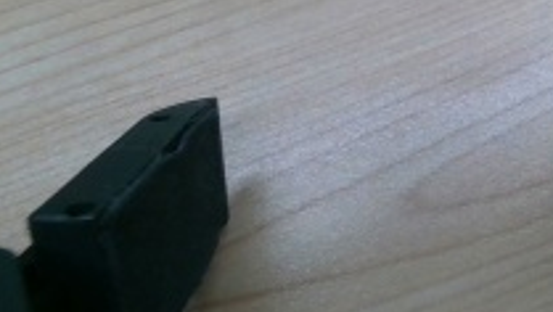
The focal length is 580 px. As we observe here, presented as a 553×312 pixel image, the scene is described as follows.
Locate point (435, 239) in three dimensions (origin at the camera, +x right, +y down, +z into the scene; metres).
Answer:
(0.028, 0.015, 0.100)

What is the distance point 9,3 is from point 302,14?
0.212 ft

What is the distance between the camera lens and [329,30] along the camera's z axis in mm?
120

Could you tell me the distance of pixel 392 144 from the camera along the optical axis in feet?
0.35

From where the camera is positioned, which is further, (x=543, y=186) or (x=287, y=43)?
(x=287, y=43)

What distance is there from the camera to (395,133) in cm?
10.9

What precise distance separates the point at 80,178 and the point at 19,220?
4.8 cm

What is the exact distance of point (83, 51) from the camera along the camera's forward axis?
0.420ft

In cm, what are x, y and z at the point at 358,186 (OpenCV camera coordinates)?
(1.5, 0.6, 10.6)

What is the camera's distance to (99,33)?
12.9cm

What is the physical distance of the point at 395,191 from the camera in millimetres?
104

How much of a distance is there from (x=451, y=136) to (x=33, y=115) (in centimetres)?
8.2

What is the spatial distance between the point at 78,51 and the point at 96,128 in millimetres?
19

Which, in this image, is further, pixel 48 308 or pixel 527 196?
pixel 527 196

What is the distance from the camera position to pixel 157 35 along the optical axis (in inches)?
4.99

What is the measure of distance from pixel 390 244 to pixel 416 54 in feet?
0.13

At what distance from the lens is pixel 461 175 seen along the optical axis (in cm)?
10.3

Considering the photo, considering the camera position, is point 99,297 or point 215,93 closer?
point 99,297

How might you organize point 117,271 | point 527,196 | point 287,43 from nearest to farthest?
point 117,271, point 527,196, point 287,43

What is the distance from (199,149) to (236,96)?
0.117 feet

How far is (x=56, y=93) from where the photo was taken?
0.12m

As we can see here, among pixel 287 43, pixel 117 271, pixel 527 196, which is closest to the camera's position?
pixel 117 271

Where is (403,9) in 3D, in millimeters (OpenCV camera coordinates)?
(27, -32, 119)
